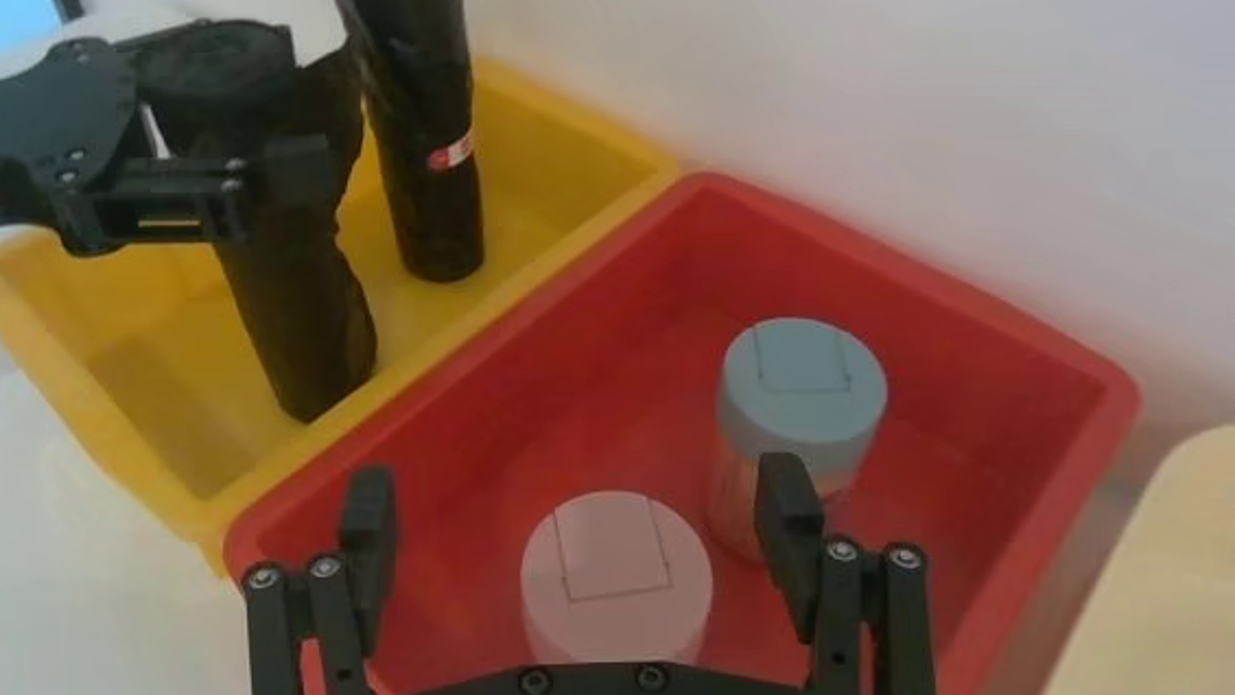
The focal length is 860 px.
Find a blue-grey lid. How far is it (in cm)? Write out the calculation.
Position in the image: (801, 383)
Opposite edges: (723, 378), (884, 408)
Span in the image = sqrt((884 - 723)^2 + (408 - 378)^2) = 164 px
Real span ≈ 4.7 cm
Depth = focal length * real span / span in the image = 860 * 4.7 / 164 = 24.6 cm
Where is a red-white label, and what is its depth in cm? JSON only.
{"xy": [440, 160], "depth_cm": 35.6}
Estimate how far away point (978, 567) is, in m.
0.296
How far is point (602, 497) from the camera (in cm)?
23.1
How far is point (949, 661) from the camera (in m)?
0.213
